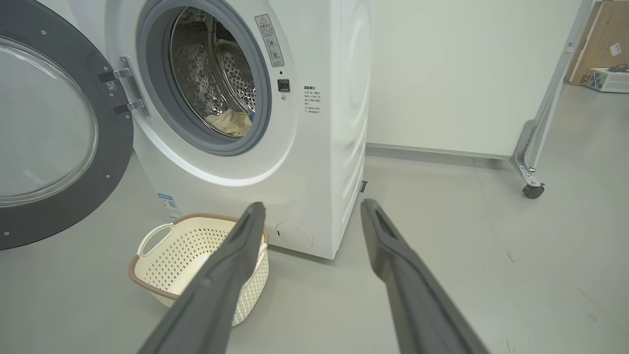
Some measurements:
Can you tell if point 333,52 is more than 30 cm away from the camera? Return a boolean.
true
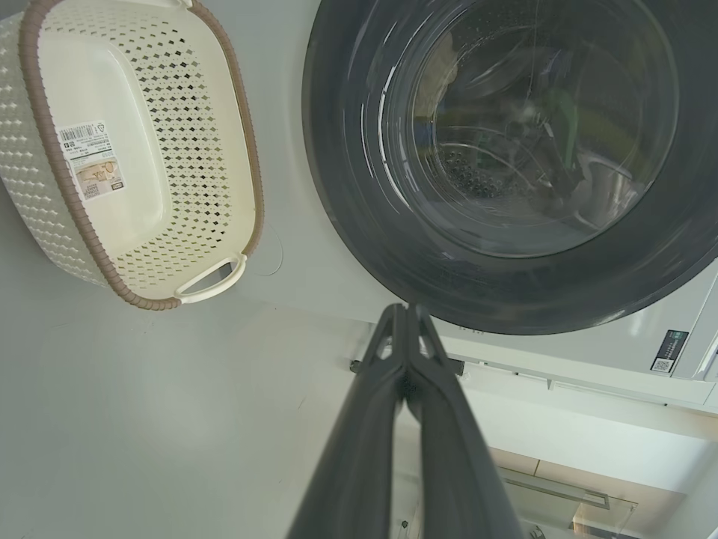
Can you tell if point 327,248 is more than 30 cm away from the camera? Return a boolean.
true
